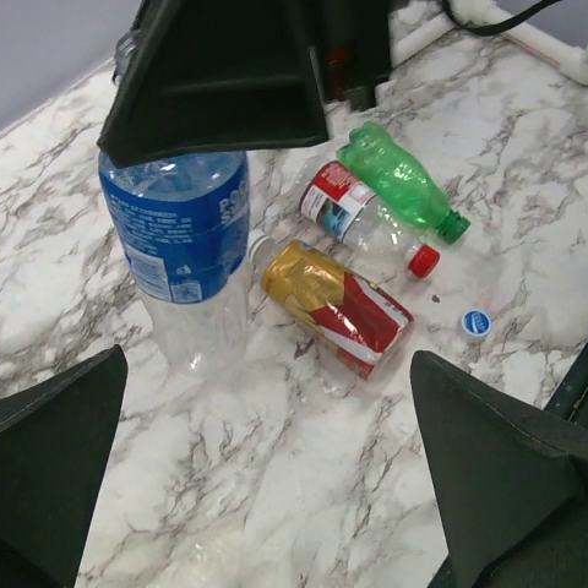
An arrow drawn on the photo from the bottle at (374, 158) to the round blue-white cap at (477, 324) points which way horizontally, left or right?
right
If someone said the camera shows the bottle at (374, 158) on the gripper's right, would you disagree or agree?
agree
